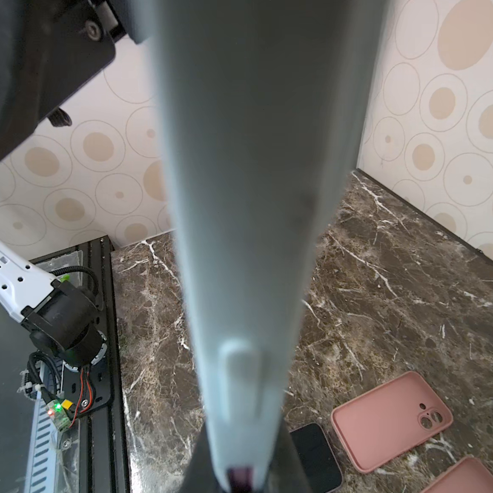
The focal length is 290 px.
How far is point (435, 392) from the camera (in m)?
0.408
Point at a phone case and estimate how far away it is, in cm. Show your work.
Pixel: (393, 417)
Endpoints: (343, 445), (436, 393)
Apparent size = sqrt((436 - 343)^2 + (445 - 393)^2) = 107 px
Real size ≈ 15.1 cm
Depth = focal length * real size / apparent size = 290 * 15.1 / 107 = 40.9 cm
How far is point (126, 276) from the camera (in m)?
0.623
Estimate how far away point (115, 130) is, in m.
0.599
